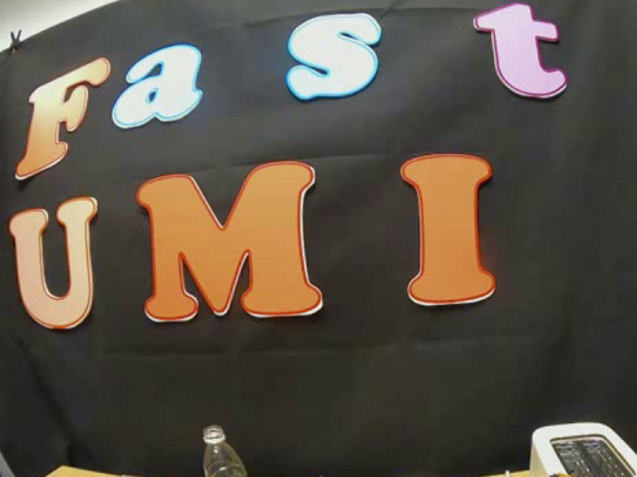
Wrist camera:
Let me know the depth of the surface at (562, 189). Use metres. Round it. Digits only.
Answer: 0.77
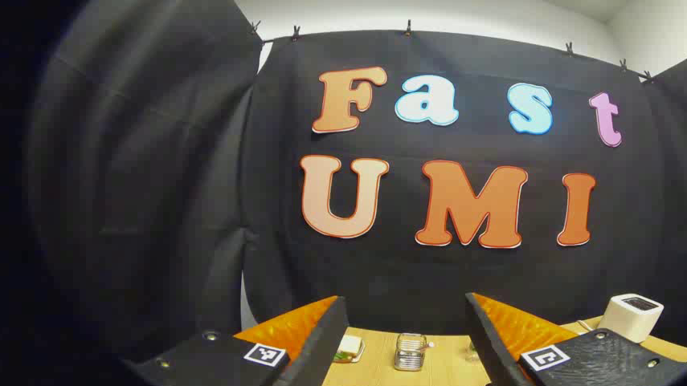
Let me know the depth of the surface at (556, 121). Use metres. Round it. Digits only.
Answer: 0.62
